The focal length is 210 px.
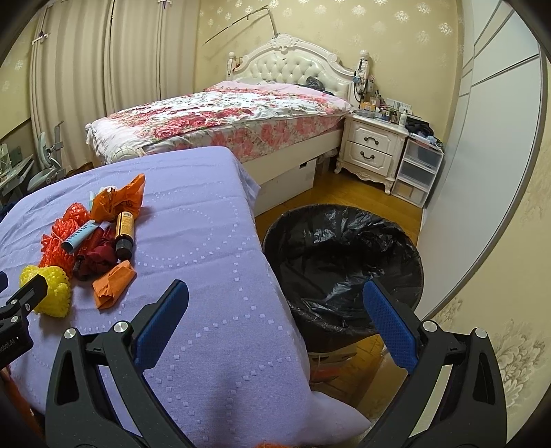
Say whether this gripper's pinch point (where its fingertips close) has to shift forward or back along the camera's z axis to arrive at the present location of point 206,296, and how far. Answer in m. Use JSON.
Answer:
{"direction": "forward", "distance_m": 0.036}

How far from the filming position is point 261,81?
77.19 inches

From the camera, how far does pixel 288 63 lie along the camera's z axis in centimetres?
183.3

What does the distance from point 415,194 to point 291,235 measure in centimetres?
159.1

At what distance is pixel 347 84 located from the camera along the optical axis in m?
1.634

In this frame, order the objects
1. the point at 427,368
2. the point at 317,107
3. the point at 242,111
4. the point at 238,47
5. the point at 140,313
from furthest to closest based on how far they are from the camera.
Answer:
the point at 238,47, the point at 317,107, the point at 242,111, the point at 140,313, the point at 427,368

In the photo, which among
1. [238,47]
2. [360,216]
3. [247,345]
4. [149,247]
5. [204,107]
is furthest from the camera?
[238,47]

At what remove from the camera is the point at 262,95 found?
149.9 cm

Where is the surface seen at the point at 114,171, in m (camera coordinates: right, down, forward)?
(-0.354, -0.113, 0.356)

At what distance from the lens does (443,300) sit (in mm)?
382

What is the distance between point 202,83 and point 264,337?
141.06 inches

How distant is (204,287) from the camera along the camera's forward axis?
0.566 ft

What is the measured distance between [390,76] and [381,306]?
7.084ft

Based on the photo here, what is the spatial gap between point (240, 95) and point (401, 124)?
139.1 cm

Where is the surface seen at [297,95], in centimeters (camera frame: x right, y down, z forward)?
(16.1, -99.8, 145.0)

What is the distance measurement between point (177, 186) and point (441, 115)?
2.096 m

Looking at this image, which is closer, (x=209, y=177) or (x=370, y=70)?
(x=209, y=177)

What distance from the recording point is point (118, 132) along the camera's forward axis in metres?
0.584

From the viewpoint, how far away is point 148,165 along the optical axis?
0.373 metres

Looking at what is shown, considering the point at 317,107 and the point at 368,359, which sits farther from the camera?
the point at 317,107

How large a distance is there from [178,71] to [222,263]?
329.4 cm

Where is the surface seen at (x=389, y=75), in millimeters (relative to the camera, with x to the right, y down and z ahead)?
(1043, -1358, 1406)

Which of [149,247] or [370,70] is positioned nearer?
[149,247]

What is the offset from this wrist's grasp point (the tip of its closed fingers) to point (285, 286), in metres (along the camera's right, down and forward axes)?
(0.013, 0.068, 0.206)

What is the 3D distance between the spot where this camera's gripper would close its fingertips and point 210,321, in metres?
0.070

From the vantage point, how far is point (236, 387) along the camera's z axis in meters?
0.110

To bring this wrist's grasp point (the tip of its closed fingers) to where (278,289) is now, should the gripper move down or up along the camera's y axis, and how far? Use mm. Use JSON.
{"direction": "down", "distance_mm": 24}
